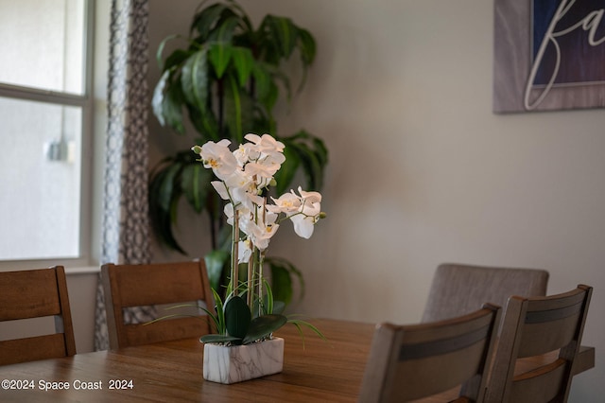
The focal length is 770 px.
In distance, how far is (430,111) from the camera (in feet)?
13.6

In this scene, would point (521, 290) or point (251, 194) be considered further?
point (521, 290)

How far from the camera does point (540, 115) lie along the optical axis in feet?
12.5

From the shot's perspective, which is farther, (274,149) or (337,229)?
(337,229)

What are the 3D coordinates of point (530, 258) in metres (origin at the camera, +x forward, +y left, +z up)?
(3.84, -1.14, -0.29)

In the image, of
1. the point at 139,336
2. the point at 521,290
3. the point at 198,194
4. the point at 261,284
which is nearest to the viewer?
the point at 261,284

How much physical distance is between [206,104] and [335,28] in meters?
1.08

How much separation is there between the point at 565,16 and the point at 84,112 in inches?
98.5

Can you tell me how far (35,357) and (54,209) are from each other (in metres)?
1.91

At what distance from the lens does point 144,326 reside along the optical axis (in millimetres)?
2480

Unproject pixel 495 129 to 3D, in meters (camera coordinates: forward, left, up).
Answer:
(3.96, -1.00, 0.37)

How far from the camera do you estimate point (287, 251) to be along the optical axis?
4676mm

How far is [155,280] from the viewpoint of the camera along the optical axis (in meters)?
2.53

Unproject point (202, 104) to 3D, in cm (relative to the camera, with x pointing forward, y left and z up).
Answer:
(384, 50, 49)

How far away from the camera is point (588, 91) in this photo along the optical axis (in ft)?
12.0

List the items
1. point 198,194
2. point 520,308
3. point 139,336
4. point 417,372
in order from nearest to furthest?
point 417,372 → point 520,308 → point 139,336 → point 198,194

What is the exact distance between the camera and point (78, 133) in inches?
160

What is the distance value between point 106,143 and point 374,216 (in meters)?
1.52

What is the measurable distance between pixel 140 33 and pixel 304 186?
1256 mm

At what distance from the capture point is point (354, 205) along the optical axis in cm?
441

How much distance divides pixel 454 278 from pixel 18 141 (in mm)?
2191

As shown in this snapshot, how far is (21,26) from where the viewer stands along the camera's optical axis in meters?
3.76

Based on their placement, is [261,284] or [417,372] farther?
[261,284]
